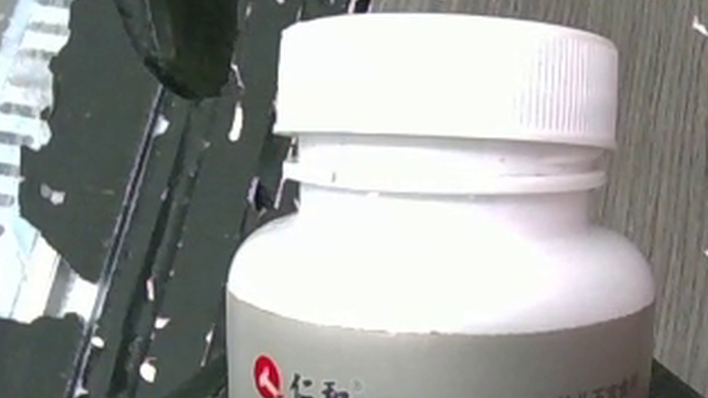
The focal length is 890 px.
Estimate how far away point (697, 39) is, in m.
0.300
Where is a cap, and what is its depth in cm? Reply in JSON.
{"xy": [455, 78], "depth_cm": 8.6}
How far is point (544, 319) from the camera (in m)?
0.085
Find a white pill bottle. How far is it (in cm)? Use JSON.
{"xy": [442, 333], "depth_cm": 8.2}
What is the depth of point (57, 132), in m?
0.310
